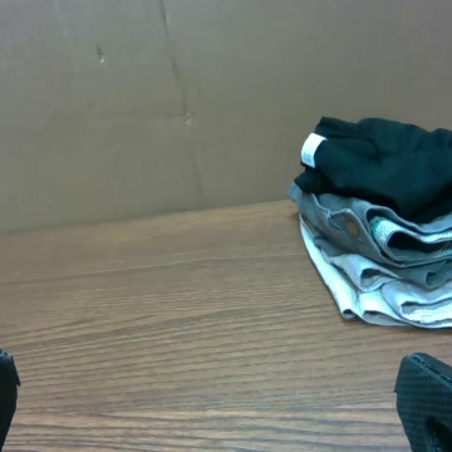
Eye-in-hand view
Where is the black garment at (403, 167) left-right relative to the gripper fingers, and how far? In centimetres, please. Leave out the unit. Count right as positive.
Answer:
17.9
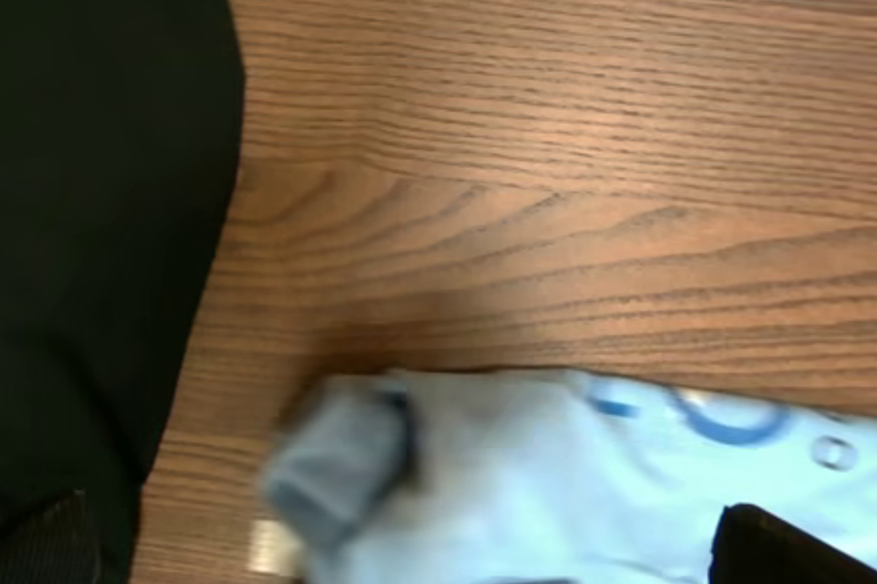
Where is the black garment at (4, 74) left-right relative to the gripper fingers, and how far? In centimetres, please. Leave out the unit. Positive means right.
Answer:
-16.3
